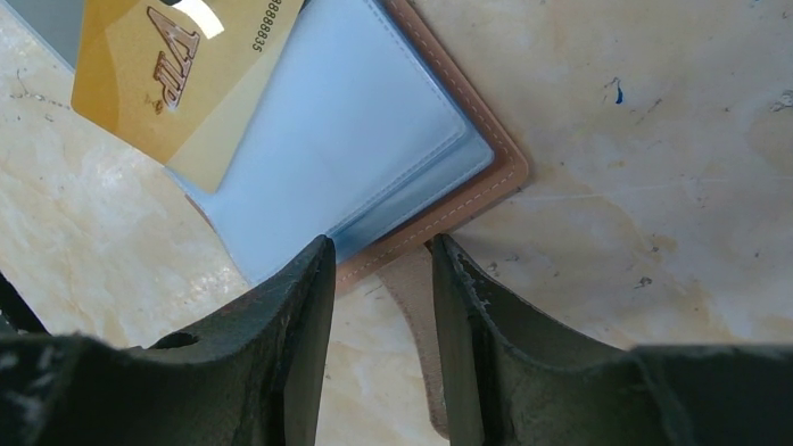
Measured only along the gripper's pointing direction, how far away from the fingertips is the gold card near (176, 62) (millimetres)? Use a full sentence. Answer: The remaining forward travel before the fingers are even with the gold card near (176, 62) is 35 millimetres.
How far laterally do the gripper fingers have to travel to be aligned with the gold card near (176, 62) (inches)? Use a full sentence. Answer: To be in line with the gold card near (176, 62), the fingertips should slide 2.3 inches to the left.
